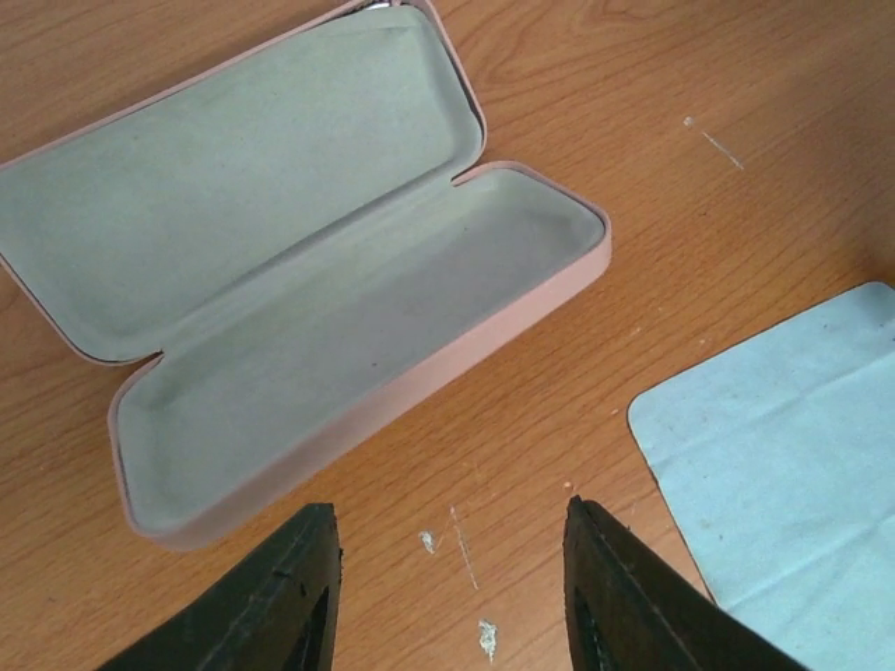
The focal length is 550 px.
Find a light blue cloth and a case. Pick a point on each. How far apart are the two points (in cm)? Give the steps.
Light blue cloth: pixel (765, 441), depth ≈ 21.1 cm
Case: pixel (281, 229), depth ≈ 19.8 cm
Difference across the image ≈ 20.0 cm
Depth difference = 21.1 - 19.8 = 1.3 cm
Total distance = √(difference across the image² + depth difference²) = √(20.0² + 1.3²) = 20.0 cm
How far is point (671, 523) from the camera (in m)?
0.201
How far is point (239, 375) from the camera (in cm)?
19.0
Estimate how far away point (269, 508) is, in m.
0.188
